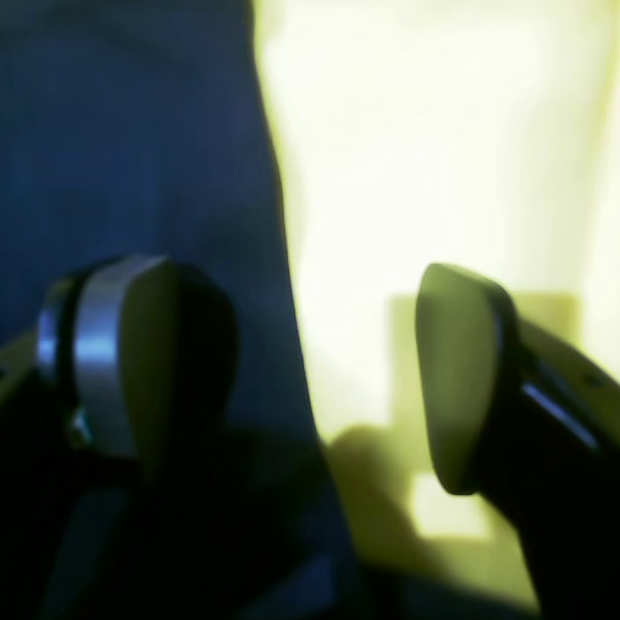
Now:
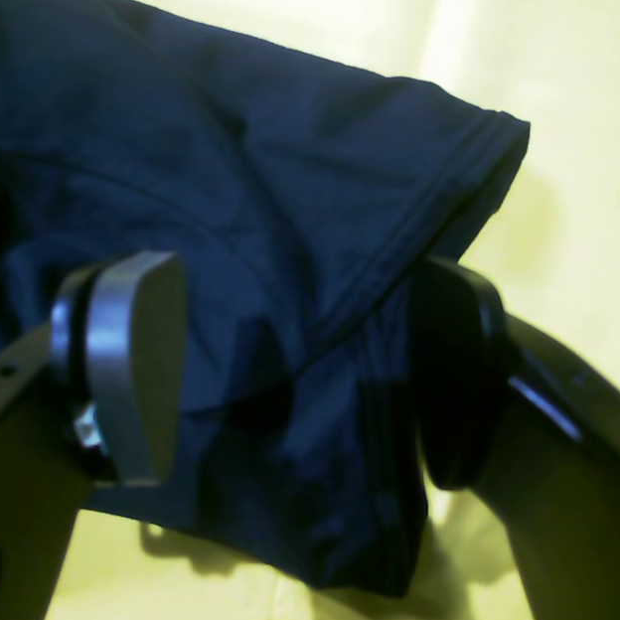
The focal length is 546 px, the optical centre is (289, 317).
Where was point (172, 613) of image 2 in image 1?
out of view
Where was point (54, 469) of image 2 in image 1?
on the gripper
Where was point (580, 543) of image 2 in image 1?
on the gripper
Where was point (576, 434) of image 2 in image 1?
on the gripper
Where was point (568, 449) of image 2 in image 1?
on the gripper
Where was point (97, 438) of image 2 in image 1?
on the gripper
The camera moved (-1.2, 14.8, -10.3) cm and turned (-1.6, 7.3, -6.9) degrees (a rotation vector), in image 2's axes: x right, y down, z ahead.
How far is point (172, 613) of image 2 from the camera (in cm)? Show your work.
In image 1: out of view, so can't triangulate
Depth by eye ≈ 22.3 cm
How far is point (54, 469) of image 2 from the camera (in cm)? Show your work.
In image 1: it moves with the camera, so can't triangulate
Depth by eye ≈ 8.4 cm
